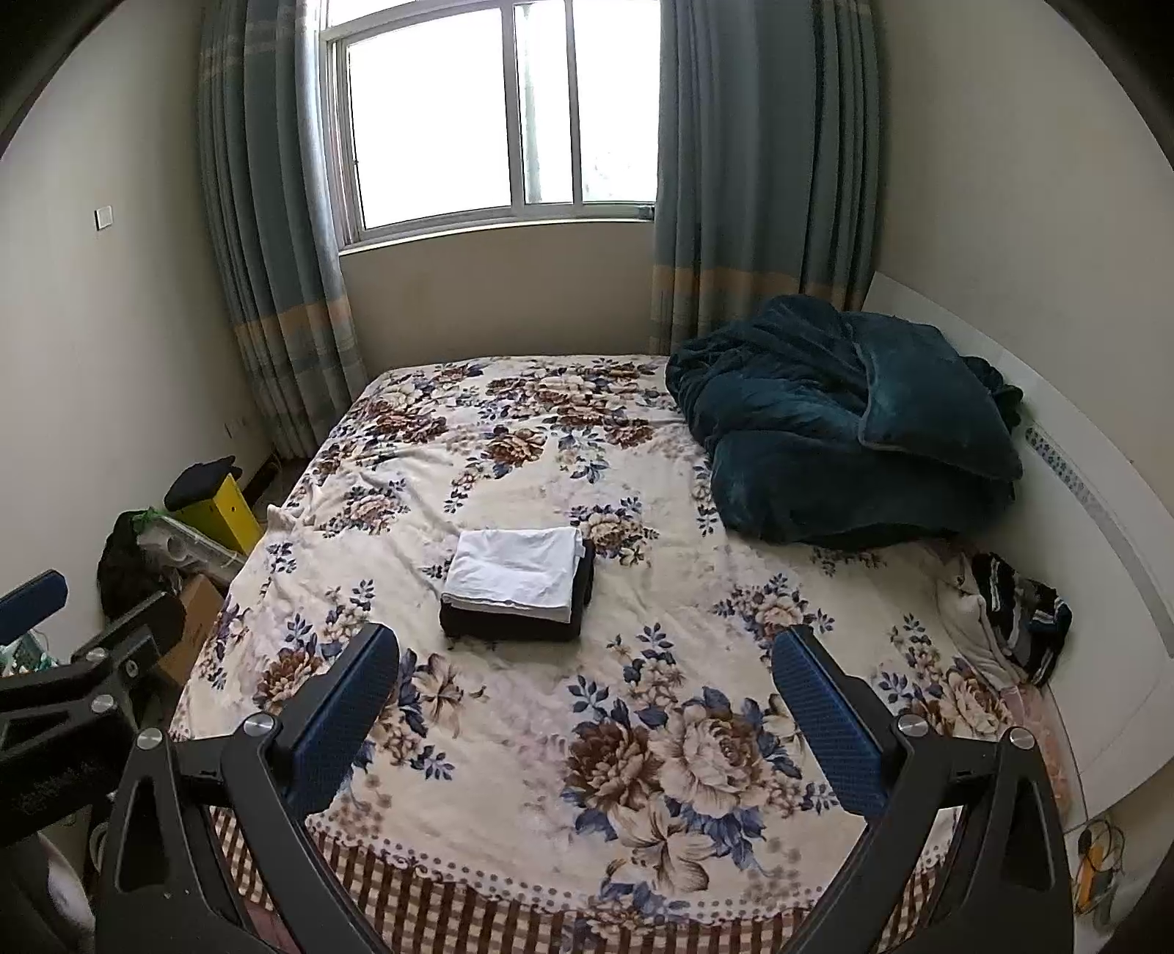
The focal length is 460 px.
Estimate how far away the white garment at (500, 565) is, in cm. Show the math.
Real span ~ 23.2 cm
Edge pixels: (452, 559), (574, 576)
Apparent span = sqrt((574 - 452)**2 + (576 - 559)**2) = 123 px
Distance from the camera = focal length * real span / apparent span = 460 * 23.2 / 123 = 86.8 cm
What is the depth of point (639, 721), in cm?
69.1
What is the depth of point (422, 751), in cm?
63.5
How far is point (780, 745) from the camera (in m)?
0.638
